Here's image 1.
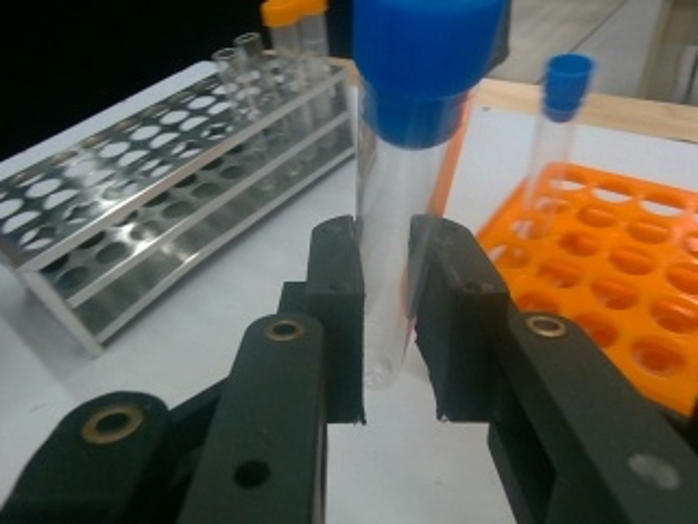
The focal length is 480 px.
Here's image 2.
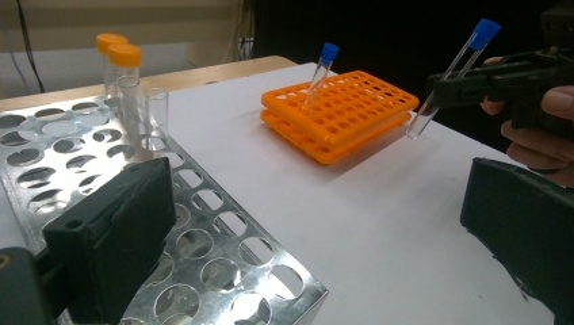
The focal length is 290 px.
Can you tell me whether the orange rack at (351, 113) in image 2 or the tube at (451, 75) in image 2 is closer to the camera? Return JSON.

{"result": "tube"}

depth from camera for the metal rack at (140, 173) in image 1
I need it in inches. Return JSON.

{"result_in": 10.6}

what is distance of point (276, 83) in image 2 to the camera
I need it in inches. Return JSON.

{"result_in": 20.9}

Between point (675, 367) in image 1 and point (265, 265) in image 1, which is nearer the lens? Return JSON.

{"result": "point (675, 367) in image 1"}

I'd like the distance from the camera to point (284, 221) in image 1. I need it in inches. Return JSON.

{"result_in": 13.3}

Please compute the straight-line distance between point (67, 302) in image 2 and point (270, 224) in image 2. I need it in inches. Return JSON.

{"result_in": 8.7}

